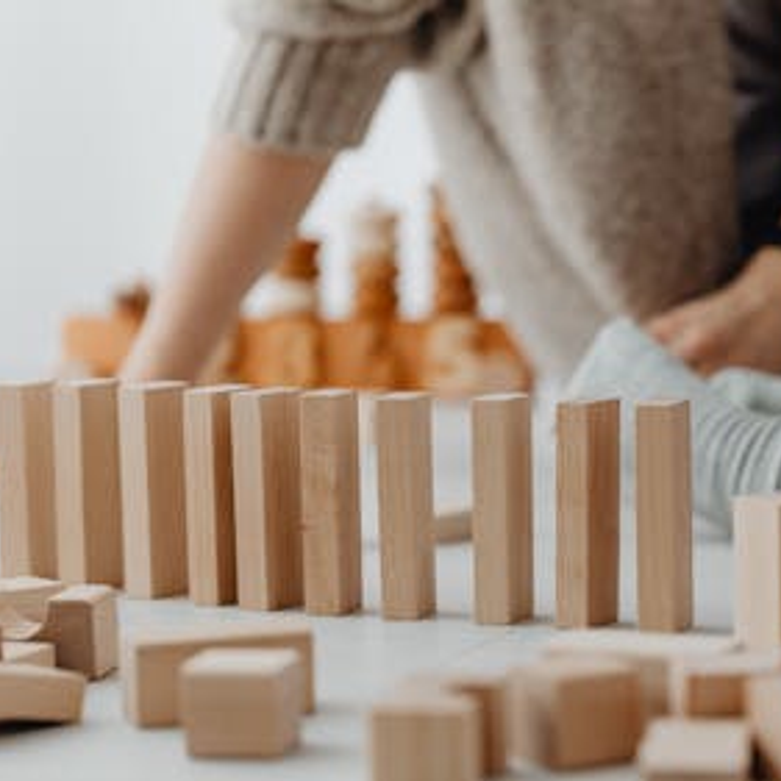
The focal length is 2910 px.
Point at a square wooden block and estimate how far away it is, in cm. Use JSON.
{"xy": [243, 704], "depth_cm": 93.3}
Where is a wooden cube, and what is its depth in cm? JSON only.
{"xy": [576, 712], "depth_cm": 91.6}
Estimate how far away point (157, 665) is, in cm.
97.0
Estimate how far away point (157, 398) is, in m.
1.165
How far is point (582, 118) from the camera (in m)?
1.558
